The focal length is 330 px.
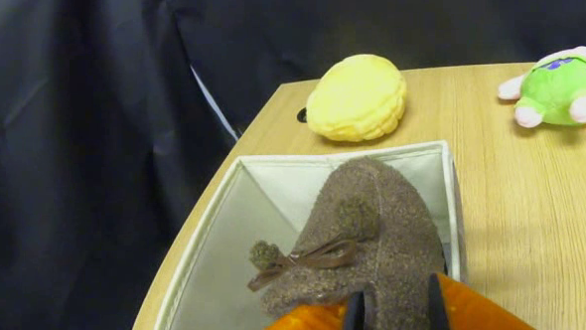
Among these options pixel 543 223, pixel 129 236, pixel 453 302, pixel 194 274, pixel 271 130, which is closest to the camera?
pixel 453 302

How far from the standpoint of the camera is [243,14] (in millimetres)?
797

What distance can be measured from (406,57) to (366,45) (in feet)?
0.337

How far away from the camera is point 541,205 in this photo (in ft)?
0.975

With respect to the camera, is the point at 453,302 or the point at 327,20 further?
the point at 327,20

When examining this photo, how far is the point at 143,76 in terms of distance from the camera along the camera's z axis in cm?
80.3

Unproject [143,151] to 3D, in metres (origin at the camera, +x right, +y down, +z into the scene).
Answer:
(-0.436, -0.034, 0.867)

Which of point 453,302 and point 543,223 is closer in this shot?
point 453,302

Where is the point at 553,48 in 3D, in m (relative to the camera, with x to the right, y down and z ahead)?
(0.546, -0.296, 0.494)

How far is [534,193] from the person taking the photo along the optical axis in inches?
12.32

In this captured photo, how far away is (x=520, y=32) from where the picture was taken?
0.512 m

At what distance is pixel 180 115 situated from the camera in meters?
0.911

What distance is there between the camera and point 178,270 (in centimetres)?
23.7

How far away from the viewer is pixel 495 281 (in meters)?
0.271

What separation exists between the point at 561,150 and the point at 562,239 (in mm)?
155

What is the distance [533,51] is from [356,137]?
485 millimetres

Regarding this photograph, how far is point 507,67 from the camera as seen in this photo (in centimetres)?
50.1

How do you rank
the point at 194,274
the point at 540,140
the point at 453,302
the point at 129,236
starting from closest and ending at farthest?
the point at 453,302 → the point at 194,274 → the point at 540,140 → the point at 129,236

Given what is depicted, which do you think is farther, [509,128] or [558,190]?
[509,128]

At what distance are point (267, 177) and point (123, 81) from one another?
2.305ft

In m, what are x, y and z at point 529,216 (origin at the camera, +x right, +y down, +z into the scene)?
(0.265, 0.075, 0.298)

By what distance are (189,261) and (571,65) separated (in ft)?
1.610

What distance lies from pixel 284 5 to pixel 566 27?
0.672m
